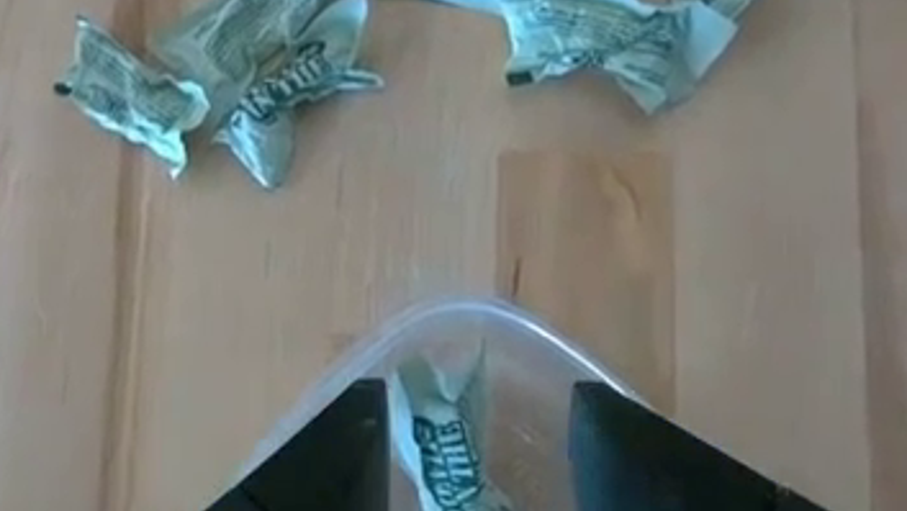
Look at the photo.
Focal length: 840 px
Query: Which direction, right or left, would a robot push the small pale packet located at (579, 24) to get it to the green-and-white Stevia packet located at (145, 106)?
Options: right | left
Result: left
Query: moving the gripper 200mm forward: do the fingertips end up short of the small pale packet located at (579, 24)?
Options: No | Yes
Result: No
